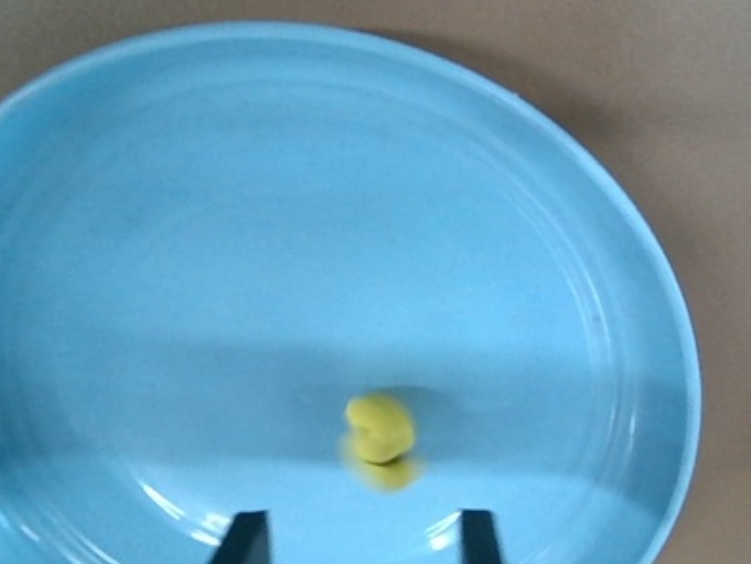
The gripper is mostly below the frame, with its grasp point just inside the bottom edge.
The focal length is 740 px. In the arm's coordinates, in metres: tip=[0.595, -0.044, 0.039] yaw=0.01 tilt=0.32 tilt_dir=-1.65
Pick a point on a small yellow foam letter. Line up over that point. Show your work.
Small yellow foam letter: at (381, 438)
Going straight down, the gripper lands at: (376, 448)
Gap right in the picture ≈ 0.001 m
Gap up in the picture ≈ 0.003 m
Picture right, in the arm's axes = (cos(yaw), sin(yaw)) = (cos(0.01), sin(0.01)) = (1.000, 0.010)
Picture up, in the arm's axes = (-sin(yaw), cos(yaw)) = (-0.010, 1.000)
Move = gap right × picture right + gap up × picture up = 0.001 × (1.000, 0.010) + 0.003 × (-0.010, 1.000) = (0.001, 0.003) m
Target = tip + move = (0.595, -0.044) + (0.001, 0.003) = (0.596, -0.041) m
Distance to move = √(0.001² + 0.003²) = 0.003 m
Lined up already (within 0.02 m)? 0.003 < 0.02, so yes
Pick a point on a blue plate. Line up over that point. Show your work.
Blue plate: at (81, 282)
Going straight down, the gripper lands at: (376, 448)
Gap right in the picture ≈ -0.072 m
Gap up in the picture ≈ 0.049 m
Picture right, in the arm's axes = (cos(yaw), sin(yaw)) = (cos(0.01), sin(0.01)) = (1.000, 0.010)
Picture up, in the arm's axes = (-sin(yaw), cos(yaw)) = (-0.010, 1.000)
Move = gap right × picture right + gap up × picture up = -0.072 × (1.000, 0.010) + 0.049 × (-0.010, 1.000) = (-0.072, 0.048) m
Target = tip + move = (0.595, -0.044) + (-0.072, 0.048) = (0.523, 0.004) m
Distance to move = √((-0.072)² + 0.048²) = 0.087 m
Lined up already (within 0.02 m)? 0.087 ≥ 0.02, so no
